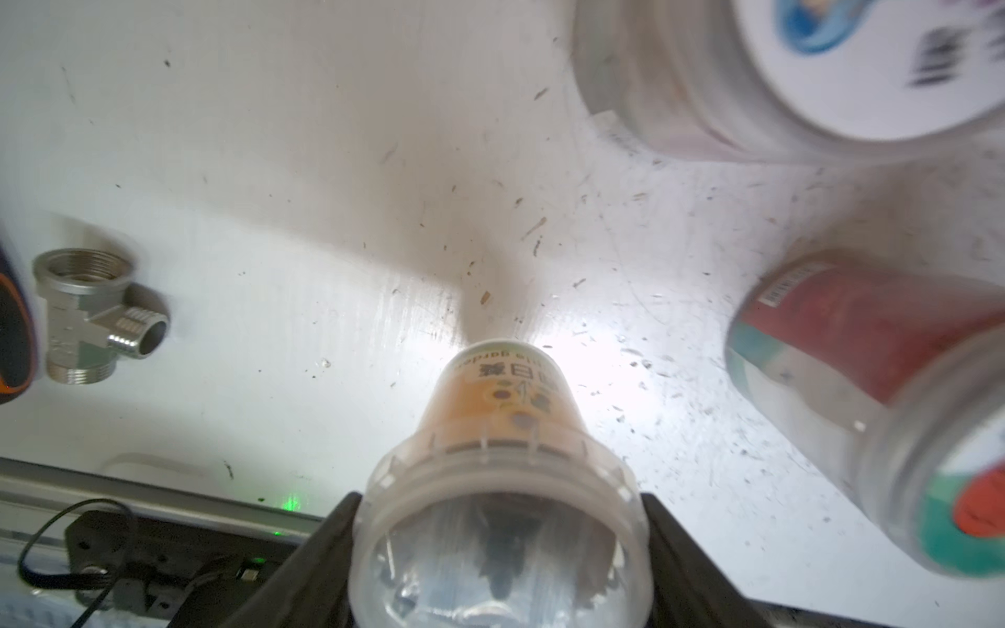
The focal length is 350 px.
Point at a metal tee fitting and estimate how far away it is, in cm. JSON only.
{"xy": [99, 330], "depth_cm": 14.3}
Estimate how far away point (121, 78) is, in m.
0.129
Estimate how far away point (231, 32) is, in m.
0.125
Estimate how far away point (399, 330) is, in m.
0.169
